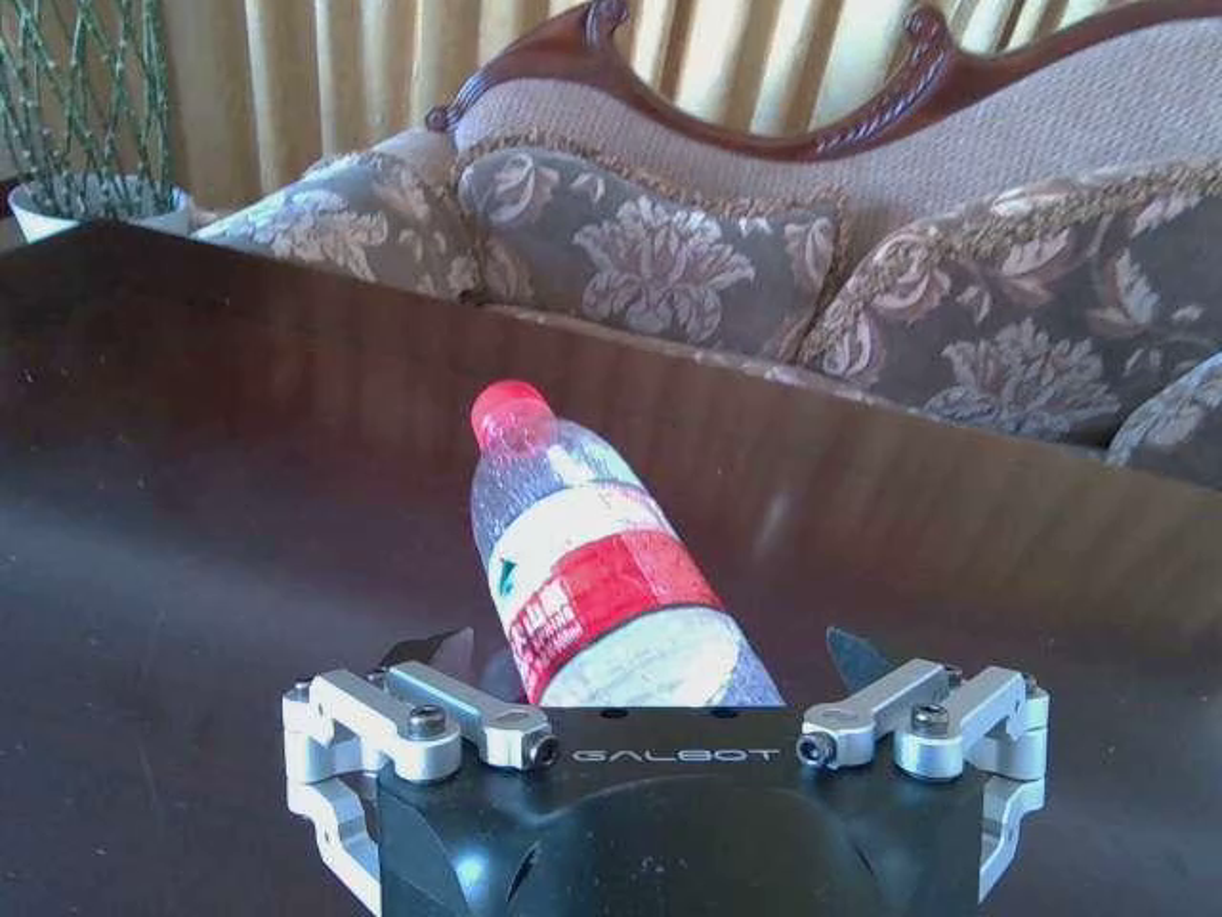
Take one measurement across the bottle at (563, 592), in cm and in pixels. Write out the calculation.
Real size ≈ 6.0 cm
Edge pixels: (505, 631), (668, 522)
Size in the image = √((668 - 505)² + (631 - 522)²) = 196 px
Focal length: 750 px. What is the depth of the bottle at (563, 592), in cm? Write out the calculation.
Depth = focal length · real size / size in the image = 750 · 6.0 / 196 = 23.0 cm
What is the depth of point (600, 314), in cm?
134.4
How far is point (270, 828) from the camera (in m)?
0.203
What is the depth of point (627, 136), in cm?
141.3
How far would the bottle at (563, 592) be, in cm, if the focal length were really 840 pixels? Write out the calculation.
Depth = focal length · real size / size in the image = 840 · 6.0 / 196 = 25.7 cm
